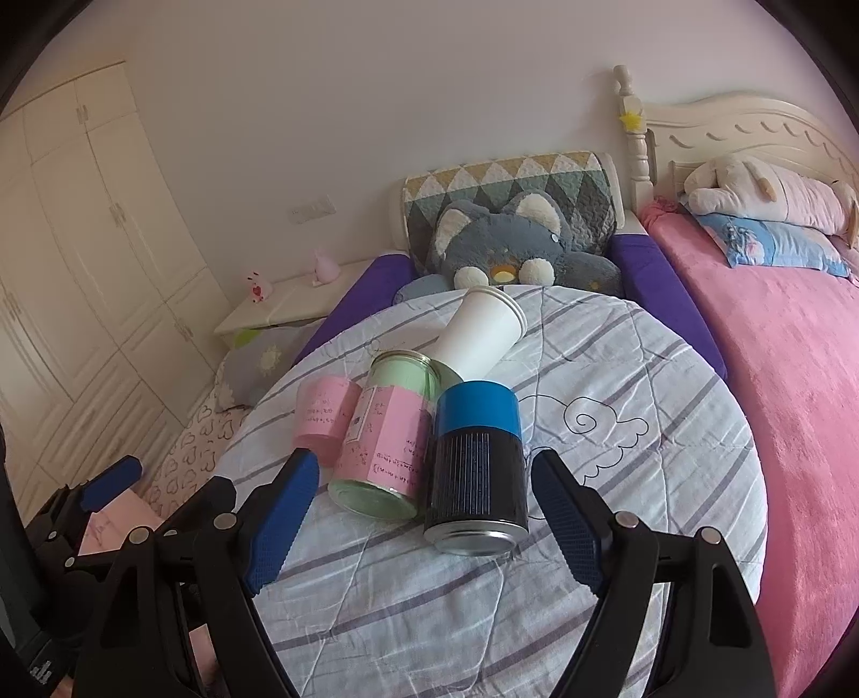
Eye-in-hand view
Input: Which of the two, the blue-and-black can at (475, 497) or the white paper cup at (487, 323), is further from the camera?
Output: The white paper cup
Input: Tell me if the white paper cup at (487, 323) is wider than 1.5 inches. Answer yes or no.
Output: Yes
